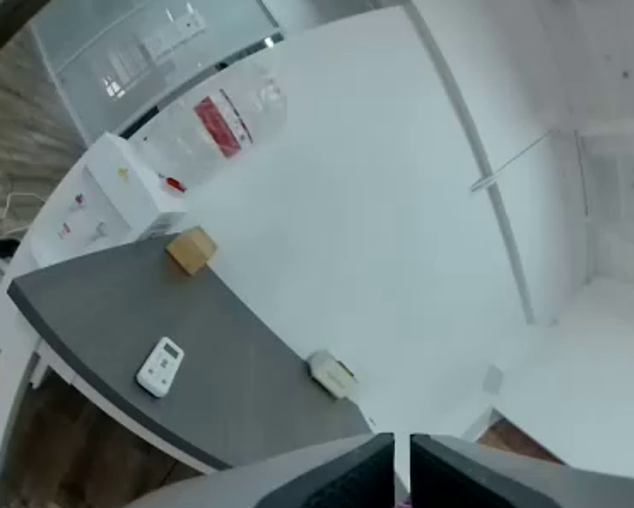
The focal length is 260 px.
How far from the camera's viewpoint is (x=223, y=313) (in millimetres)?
825

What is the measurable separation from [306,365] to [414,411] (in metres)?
0.850

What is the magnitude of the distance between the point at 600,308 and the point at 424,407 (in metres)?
1.790

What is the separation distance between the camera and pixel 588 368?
1.043m

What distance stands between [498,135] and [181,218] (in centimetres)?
158.9

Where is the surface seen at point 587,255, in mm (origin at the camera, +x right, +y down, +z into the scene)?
(2370, -124, 1532)

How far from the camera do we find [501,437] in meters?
1.228

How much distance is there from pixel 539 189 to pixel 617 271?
129.8cm

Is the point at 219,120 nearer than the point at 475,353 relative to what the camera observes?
Yes

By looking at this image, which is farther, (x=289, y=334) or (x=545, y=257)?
(x=545, y=257)

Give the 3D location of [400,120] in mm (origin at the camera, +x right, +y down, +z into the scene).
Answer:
(347, -630, 1127)

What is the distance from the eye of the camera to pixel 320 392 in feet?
3.213

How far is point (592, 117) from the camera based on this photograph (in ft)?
3.878

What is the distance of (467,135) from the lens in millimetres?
1200

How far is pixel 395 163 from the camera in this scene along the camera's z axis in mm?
1150

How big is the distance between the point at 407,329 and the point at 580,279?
6.221 feet

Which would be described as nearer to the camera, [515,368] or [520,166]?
[520,166]

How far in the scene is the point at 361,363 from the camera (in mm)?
1244

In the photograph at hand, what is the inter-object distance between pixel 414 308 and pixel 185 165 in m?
1.158

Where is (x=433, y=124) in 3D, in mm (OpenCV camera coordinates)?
(522, -664, 1157)

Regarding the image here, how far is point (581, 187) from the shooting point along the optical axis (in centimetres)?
140.8
